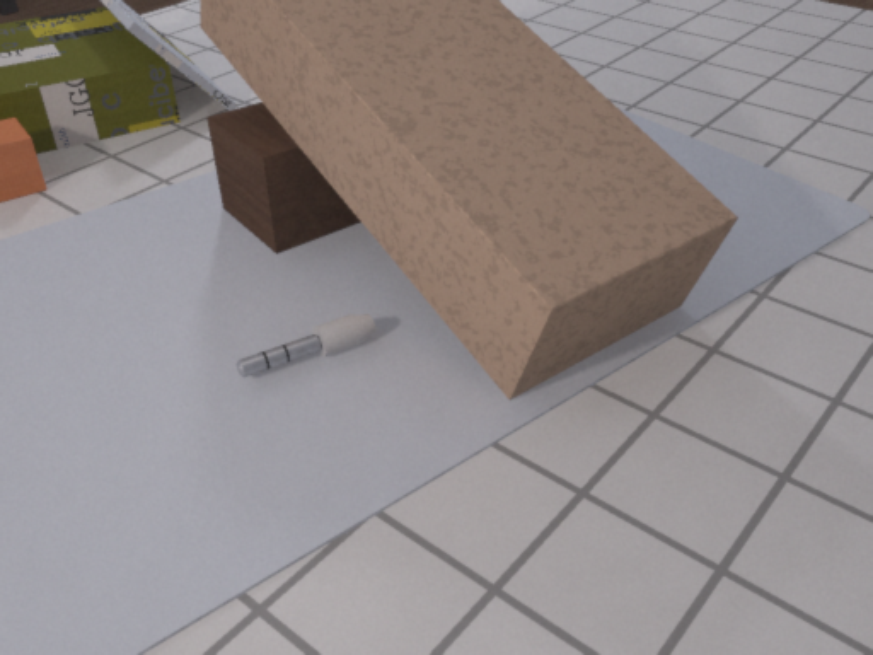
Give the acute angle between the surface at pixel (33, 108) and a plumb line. Approx. 0 deg
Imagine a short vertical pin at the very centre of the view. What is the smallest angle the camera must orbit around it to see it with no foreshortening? Approx. 37 deg
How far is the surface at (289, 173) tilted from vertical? Approx. 0 deg
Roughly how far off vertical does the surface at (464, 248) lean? Approx. 0 deg
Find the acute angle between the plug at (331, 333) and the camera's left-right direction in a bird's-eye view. Approx. 30 deg
